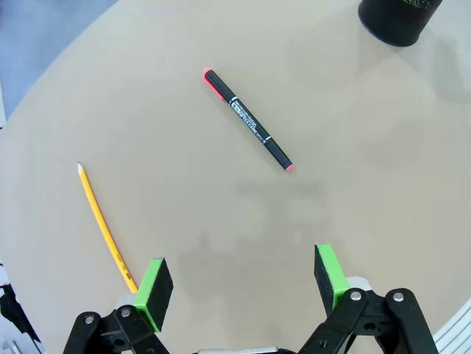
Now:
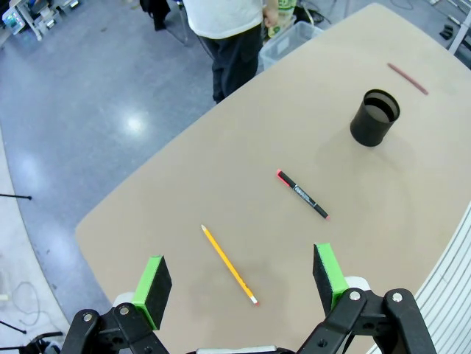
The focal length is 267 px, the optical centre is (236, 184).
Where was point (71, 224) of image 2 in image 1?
hidden
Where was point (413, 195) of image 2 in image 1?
[466, 154]
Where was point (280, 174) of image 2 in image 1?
[209, 75]
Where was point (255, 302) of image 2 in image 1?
hidden
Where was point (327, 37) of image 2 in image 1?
out of view
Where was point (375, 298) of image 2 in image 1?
on the gripper
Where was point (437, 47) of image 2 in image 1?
out of view
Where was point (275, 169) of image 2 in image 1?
[204, 68]
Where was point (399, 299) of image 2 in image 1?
on the gripper
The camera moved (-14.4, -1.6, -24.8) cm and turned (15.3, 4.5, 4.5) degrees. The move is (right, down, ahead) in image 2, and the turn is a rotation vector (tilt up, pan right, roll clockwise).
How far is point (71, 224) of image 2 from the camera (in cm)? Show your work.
In image 1: hidden, so can't triangulate
Depth: about 154.8 cm
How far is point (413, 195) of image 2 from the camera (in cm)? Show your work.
In image 1: (466, 154)
Lens distortion: too large to triangulate
Depth: about 48.8 cm
